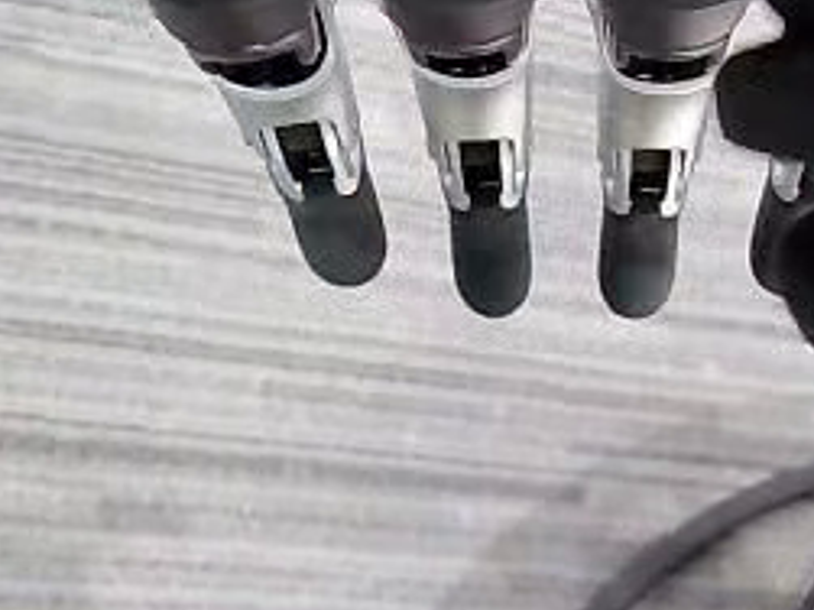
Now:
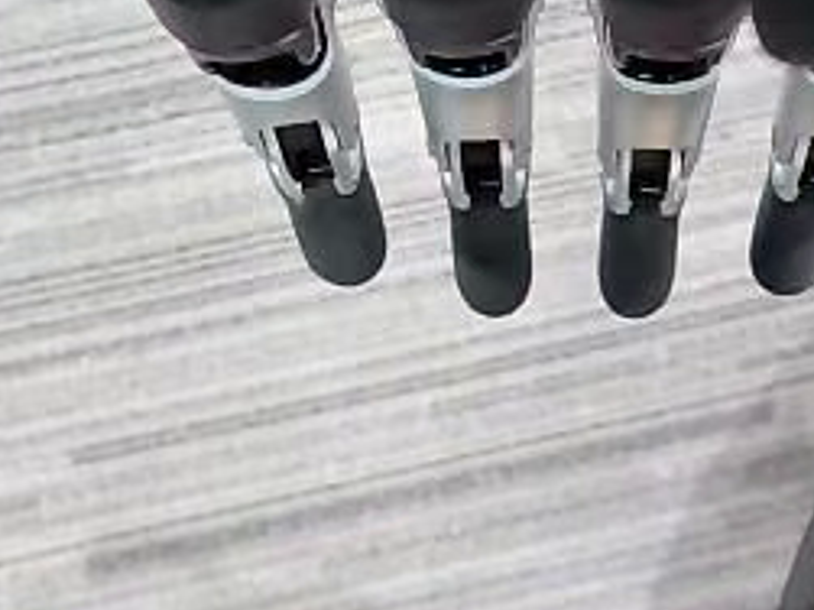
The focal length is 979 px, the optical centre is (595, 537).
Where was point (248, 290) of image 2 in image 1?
[119, 209]
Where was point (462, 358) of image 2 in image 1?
[309, 348]
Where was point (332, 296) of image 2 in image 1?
[209, 248]
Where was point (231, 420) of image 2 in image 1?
[56, 329]
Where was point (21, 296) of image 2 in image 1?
out of view
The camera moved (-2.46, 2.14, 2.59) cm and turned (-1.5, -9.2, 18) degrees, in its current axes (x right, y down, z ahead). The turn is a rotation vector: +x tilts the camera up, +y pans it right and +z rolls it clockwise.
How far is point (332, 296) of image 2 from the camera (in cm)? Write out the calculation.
Same point in image 1: (209, 248)
Lens distortion: small
With the camera's turn undone = (209, 248) rotated by (1.5, 9.2, -18) degrees = (308, 341)
Shift in y = 341 − 296 = 45 px
Pixels from centre = 341 − 537 = -196 px
Depth = (focal length × move down − pixels from centre × move ahead) / shift = (979 × 2.14 − (-196) × 2.59) / 45 = (2095.06 − (-507.64)) / 45 = 2602.7 / 45 = 57.8 cm
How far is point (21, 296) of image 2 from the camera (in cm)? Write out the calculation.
Same point in image 1: out of view, so can't triangulate
Depth ≈ 57.2 cm
